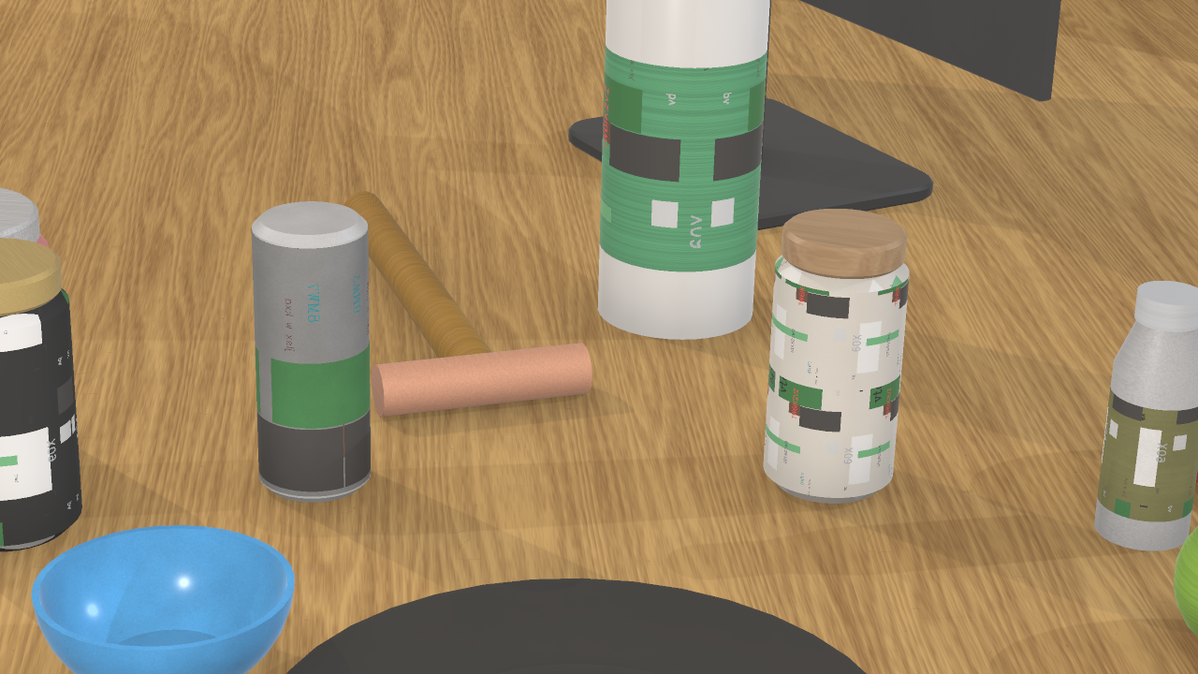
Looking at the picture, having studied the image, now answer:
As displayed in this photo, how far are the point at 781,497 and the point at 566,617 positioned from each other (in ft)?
0.571

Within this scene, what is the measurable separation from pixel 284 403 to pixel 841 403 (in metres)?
0.258

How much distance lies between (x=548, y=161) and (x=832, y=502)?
52.0 cm

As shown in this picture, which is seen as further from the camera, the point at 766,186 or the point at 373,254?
the point at 766,186

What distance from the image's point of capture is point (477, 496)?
1.144 m

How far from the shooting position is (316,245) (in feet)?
3.543

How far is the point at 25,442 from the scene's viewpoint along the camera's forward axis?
3.469 ft

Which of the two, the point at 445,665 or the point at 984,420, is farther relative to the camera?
the point at 984,420

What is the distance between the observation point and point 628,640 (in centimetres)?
100.5

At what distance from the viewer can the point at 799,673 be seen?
97.7cm

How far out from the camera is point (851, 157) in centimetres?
159.7

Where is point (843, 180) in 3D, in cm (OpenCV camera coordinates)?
(15.8, -10.1, 155.5)

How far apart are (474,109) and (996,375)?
21.33 inches

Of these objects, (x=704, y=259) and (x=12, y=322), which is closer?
(x=12, y=322)

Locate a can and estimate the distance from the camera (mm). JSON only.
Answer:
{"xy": [312, 350], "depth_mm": 1099}

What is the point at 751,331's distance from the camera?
1.341 metres

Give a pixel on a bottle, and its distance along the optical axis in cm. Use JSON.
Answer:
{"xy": [1152, 424], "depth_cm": 108.7}

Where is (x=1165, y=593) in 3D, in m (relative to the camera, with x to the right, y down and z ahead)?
(0.252, 0.114, 1.073)

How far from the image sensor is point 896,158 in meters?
1.598
